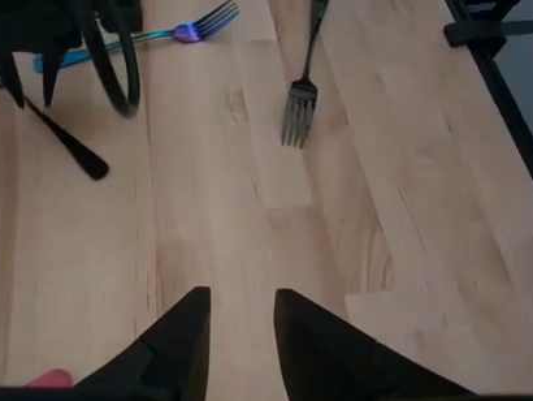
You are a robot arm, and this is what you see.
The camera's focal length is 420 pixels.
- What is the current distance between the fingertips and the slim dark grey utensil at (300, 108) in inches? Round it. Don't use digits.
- Twelve inches
